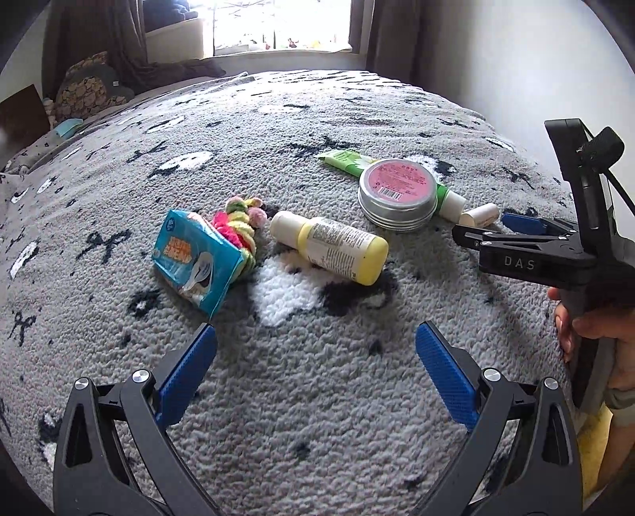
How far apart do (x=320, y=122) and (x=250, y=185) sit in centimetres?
20.2

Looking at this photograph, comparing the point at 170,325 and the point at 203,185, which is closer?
the point at 170,325

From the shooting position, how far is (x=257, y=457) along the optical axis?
3.33 inches

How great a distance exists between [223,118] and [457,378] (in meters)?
0.473

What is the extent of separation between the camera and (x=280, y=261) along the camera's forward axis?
167 mm

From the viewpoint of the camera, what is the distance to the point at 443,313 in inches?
5.61

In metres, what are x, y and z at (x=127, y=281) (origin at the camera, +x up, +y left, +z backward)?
(-0.020, 0.149, -0.147)

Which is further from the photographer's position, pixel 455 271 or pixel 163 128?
pixel 163 128

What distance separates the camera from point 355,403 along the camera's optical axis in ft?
0.349

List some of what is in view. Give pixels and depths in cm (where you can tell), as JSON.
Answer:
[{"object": "white wall", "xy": [535, 59]}, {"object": "blue tissue packet", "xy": [195, 263], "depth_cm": 13.5}, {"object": "brown board", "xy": [24, 115]}, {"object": "yellow bottle", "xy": [329, 246], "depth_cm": 14.7}, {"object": "pink label", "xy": [397, 195], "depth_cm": 17.8}, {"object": "window", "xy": [277, 24]}]

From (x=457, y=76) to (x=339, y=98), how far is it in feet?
4.366

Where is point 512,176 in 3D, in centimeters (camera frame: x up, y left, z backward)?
(13.5, -33.4, -30.5)

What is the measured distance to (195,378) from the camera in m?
0.082

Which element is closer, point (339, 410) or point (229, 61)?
point (339, 410)

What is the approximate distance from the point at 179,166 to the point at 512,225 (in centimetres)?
39.6

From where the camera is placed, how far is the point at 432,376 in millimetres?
90

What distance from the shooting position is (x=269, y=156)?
26.9 cm

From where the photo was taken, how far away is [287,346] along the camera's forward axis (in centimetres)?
12.6
